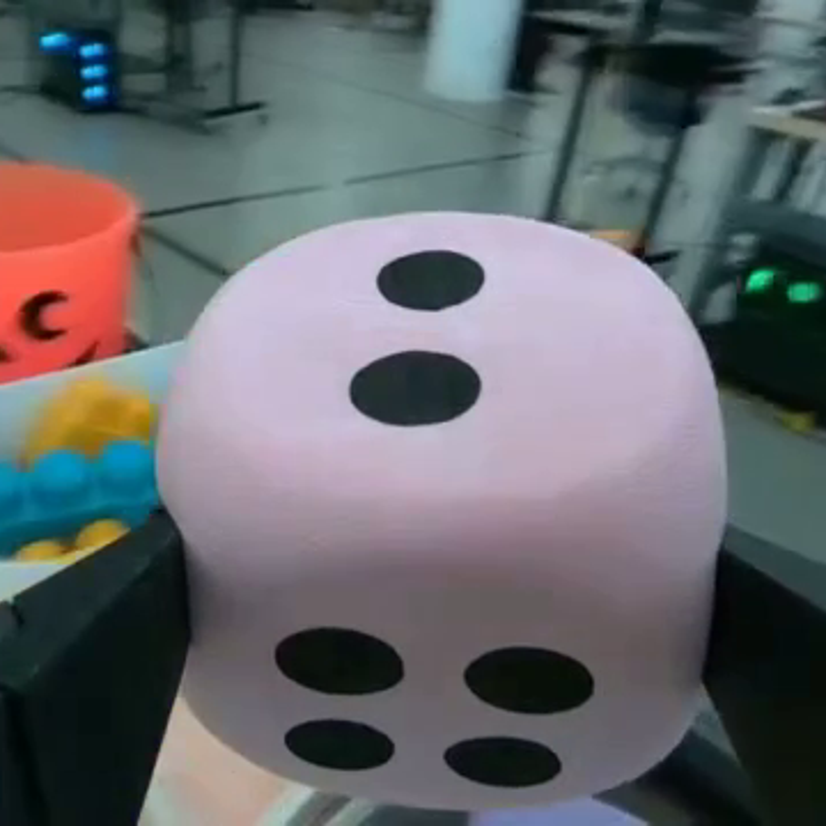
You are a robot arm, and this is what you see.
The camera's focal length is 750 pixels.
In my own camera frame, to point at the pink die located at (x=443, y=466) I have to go up.
